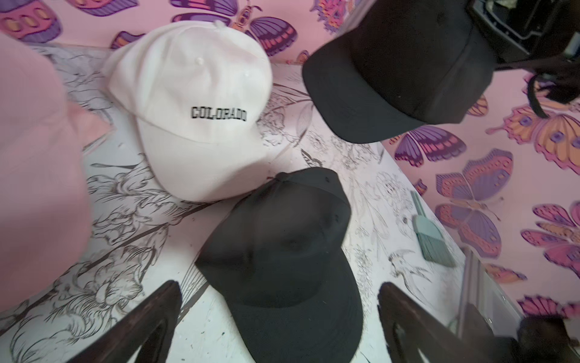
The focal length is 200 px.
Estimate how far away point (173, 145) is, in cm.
26.4
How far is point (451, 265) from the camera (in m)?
0.512
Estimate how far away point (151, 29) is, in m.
0.350
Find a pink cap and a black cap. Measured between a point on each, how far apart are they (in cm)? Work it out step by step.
Pink cap: at (45, 207), depth ≈ 16.6 cm
Black cap: at (272, 261), depth ≈ 19.2 cm
Offset in the image plane ≈ 19.2 cm
Depth offset = 19.2 − 16.6 = 2.6 cm
Straight-line distance = √(offset in the image plane² + depth offset²) = √(19.2² + 2.6²) = 19.4 cm
